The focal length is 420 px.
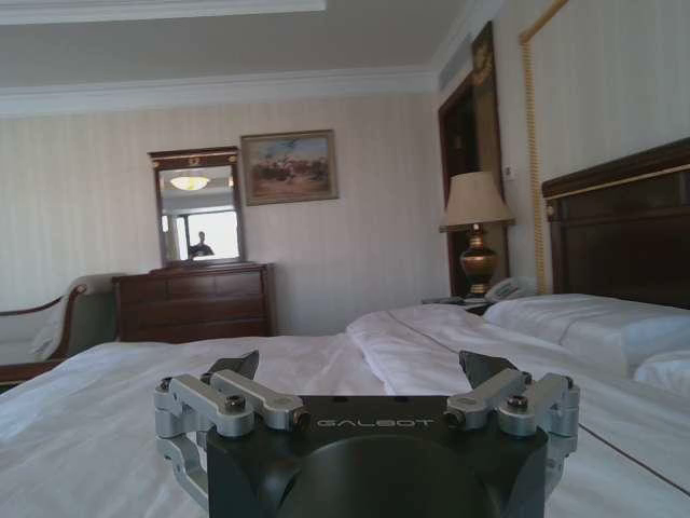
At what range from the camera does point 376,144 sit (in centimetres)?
372.1

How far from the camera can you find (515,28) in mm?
2290

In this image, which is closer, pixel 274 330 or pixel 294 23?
pixel 294 23

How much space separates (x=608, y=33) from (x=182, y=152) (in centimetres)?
303.6

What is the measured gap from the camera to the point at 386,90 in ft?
12.18

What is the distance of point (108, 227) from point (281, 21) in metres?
2.21

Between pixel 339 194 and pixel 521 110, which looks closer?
pixel 521 110

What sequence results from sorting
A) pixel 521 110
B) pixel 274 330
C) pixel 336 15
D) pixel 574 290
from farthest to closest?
1. pixel 274 330
2. pixel 336 15
3. pixel 521 110
4. pixel 574 290

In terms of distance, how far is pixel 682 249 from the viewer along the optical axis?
4.302ft

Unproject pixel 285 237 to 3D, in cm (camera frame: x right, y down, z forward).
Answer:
(-47.7, -20.7, 369.3)

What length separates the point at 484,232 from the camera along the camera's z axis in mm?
2469

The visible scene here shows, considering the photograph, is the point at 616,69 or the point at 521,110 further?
the point at 521,110

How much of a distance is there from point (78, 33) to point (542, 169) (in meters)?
2.98

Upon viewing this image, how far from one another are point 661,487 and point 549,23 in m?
2.19

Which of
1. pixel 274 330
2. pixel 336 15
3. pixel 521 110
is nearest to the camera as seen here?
pixel 521 110

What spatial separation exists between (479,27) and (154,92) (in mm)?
2631

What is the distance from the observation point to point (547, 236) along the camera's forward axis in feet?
6.91

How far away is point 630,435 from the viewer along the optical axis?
49.3 centimetres

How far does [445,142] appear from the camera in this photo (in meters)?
3.62

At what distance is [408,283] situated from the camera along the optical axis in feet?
12.34

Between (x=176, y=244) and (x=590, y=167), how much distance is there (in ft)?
10.12

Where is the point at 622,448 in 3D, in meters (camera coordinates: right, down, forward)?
(0.317, 0.210, 0.469)

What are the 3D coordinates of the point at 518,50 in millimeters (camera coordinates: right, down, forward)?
(970, -1151, 2278)
